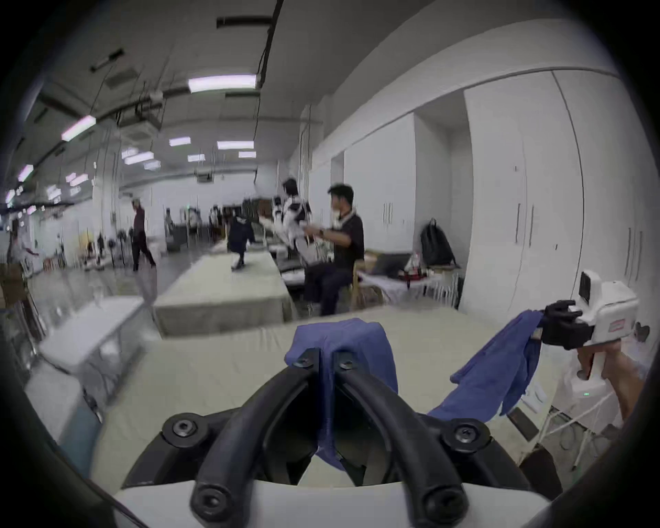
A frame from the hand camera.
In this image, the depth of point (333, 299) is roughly 1716 mm.
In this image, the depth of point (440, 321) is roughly 1068 mm.
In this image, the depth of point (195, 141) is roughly 5031 mm.
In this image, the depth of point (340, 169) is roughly 3893 mm.
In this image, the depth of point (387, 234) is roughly 2366 mm.
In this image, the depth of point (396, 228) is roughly 2201 mm.
